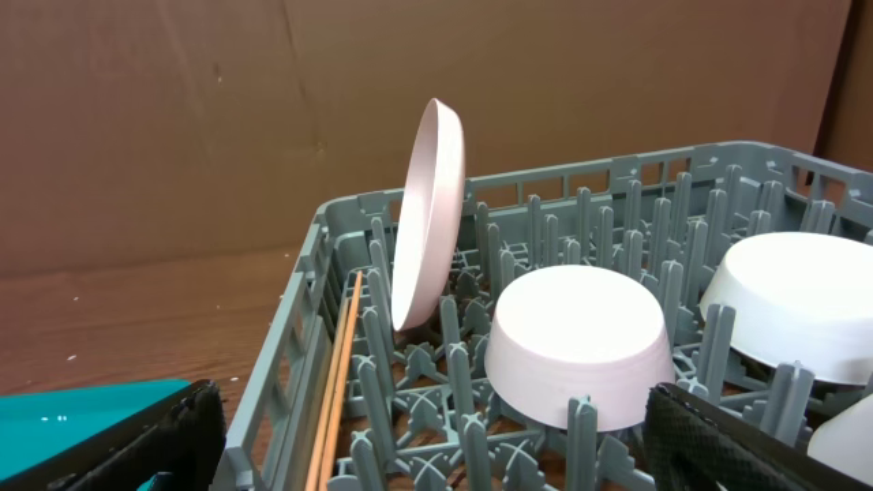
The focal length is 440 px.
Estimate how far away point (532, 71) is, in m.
0.552
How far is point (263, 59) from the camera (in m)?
0.537
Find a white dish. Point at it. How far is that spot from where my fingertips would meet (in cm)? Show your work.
Where the fingertips would meet: at (431, 406), depth ~ 9.5 cm
White dish: at (577, 345), depth ~ 24.4 cm
Forward = object depth - fingertip depth = 24.4 - 9.5 = 14.9 cm
Right of the fingertips ~ 8.0 cm
Down from the fingertips ~ 2.2 cm
Distance = sqrt(forward**2 + right**2 + down**2) = sqrt(14.9**2 + 8.0**2 + 2.2**2) = 17.1 cm
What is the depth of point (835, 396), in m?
0.264
